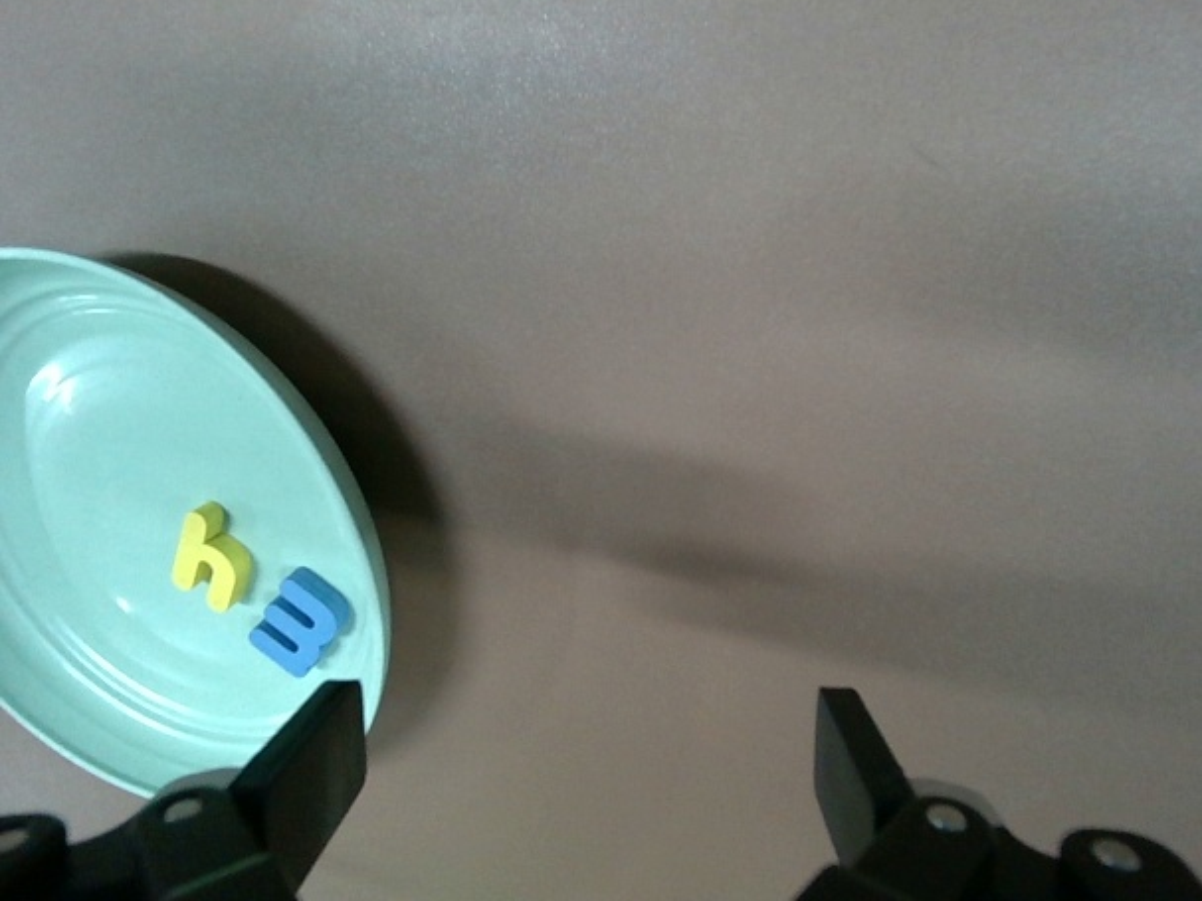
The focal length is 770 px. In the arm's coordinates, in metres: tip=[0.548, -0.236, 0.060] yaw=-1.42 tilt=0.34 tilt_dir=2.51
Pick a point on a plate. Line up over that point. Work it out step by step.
Plate: pixel (143, 414)
Spot straight below the gripper: (658, 575)
Offset right in the image: about -0.173 m
Offset up in the image: about 0.039 m
Image right, in the arm's axes = (cos(yaw), sin(yaw)) = (cos(-1.42), sin(-1.42)) = (0.150, -0.989)
Image up, in the arm's axes = (-sin(yaw), cos(yaw)) = (0.989, 0.150)
Move = offset right * image right + offset up * image up = -0.173 * (0.150, -0.989) + 0.039 * (0.989, 0.150) = (0.013, 0.177) m
Target = tip + move = (0.548, -0.236) + (0.013, 0.177) = (0.561, -0.059) m
Distance to move = sqrt(0.013^2 + 0.177^2) = 0.177 m
Already lined up (within 0.02 m)? 0.177 >= 0.02, so no
